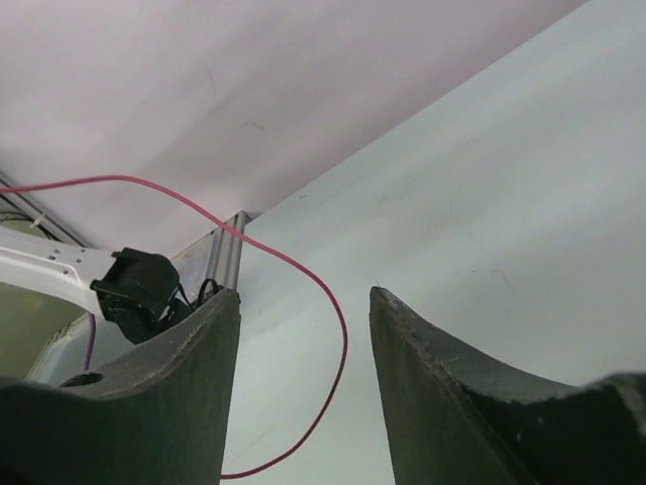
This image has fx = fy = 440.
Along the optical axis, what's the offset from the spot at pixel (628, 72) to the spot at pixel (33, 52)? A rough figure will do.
18cm
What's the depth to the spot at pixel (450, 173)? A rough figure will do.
51cm
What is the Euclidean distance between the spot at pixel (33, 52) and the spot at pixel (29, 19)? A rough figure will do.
4cm
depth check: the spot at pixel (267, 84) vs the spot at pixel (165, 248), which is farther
the spot at pixel (165, 248)
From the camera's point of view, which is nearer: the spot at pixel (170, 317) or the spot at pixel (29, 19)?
the spot at pixel (170, 317)
